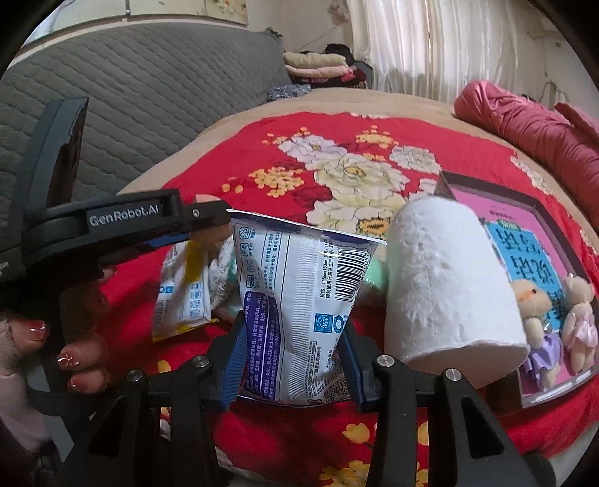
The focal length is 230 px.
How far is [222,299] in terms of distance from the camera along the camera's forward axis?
0.163 metres

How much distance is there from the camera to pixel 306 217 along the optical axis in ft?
0.851

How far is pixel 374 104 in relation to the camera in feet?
2.661

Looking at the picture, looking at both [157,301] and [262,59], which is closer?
[157,301]

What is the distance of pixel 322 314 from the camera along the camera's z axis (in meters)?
0.092

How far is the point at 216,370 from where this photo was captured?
7.3 cm

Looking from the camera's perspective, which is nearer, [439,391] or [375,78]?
[439,391]

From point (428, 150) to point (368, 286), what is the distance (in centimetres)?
43.5

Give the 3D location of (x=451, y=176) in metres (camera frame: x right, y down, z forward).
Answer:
(0.224, -0.115, 0.262)

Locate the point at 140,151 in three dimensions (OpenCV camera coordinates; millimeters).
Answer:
(-443, -299, 499)

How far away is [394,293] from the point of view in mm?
131

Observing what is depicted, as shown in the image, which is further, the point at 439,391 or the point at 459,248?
the point at 459,248

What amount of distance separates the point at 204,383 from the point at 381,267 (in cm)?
14.1

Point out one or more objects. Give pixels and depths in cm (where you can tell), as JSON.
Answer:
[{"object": "white paper roll", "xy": [449, 277], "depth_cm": 9.9}, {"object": "dark-framed pink picture box", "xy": [524, 244]}, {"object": "red floral blanket", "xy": [337, 176], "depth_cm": 33.4}, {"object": "grey quilted headboard", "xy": [150, 97], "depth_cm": 48.2}, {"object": "white-and-blue wipes packet", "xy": [300, 292], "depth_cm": 9.5}]

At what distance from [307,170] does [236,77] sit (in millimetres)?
953

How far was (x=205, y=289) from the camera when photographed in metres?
0.165

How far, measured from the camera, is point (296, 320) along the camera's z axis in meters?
0.093

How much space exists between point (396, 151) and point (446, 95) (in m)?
2.609
